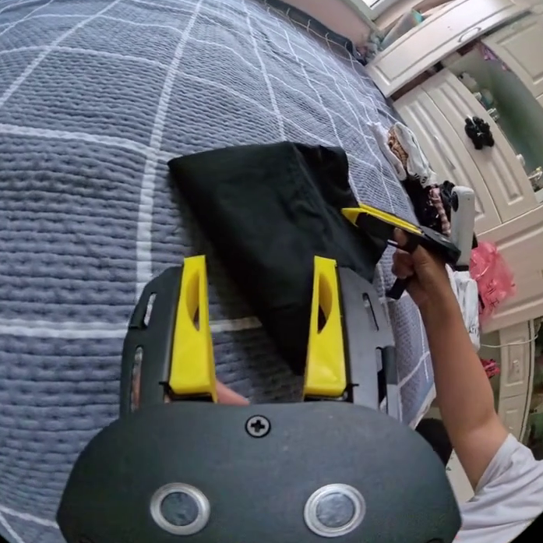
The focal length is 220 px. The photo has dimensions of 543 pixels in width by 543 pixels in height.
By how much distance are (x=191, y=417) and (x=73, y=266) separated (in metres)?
0.125

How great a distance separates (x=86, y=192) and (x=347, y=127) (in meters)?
0.592

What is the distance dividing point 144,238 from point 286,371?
0.511 feet

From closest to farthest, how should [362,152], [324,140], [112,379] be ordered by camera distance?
[112,379]
[324,140]
[362,152]

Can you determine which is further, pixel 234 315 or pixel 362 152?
pixel 362 152

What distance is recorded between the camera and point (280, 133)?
11.55 inches

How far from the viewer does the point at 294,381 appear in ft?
0.592

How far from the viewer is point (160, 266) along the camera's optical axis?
143 millimetres

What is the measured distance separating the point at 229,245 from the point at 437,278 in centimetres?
27.0

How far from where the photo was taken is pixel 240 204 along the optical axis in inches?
6.71

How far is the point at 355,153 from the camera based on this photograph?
1.468 feet

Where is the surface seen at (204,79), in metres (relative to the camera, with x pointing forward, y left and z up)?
(0.225, 0.092, 0.267)

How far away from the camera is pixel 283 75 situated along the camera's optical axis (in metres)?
0.387

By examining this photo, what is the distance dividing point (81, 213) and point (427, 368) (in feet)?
2.166

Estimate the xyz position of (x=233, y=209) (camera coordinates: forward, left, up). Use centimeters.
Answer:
(16.5, 3.0, 4.9)

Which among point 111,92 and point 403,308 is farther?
point 403,308

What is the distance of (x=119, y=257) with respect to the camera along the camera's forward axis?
0.412 ft

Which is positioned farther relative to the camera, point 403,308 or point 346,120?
point 346,120

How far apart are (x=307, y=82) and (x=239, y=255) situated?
58.9 centimetres

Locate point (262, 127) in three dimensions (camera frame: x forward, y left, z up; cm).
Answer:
(27.0, 1.2, 20.4)

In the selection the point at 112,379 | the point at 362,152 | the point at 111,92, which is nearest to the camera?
the point at 112,379

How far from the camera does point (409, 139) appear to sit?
1.869 ft

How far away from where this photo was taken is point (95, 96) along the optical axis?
0.416 ft
